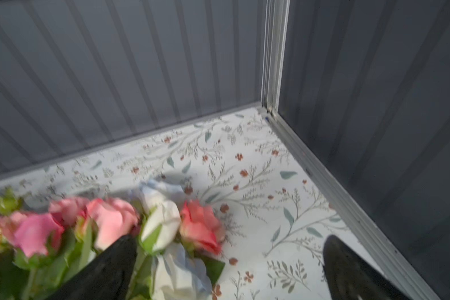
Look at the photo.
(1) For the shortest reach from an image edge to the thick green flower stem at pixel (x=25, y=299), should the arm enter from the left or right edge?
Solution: left
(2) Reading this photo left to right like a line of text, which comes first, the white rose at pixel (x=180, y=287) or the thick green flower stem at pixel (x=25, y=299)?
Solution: the thick green flower stem
